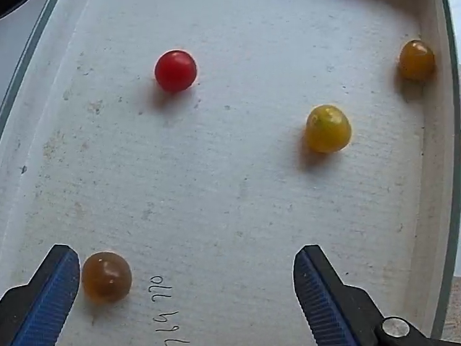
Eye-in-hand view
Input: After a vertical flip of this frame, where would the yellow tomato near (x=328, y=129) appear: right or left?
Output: right
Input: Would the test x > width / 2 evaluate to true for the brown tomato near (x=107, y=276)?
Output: no
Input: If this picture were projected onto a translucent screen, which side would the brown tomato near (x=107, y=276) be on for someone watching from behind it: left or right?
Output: right
